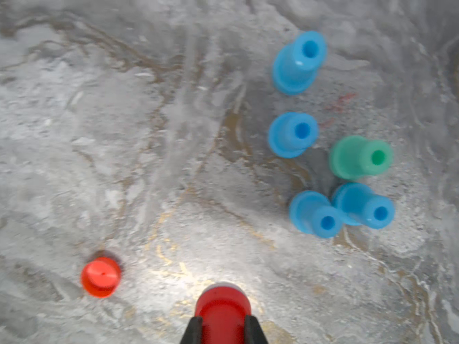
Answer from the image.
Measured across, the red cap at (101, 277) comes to 2.9 cm.
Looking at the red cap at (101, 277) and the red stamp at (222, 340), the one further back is the red cap.
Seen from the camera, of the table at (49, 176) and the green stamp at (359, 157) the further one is the table.
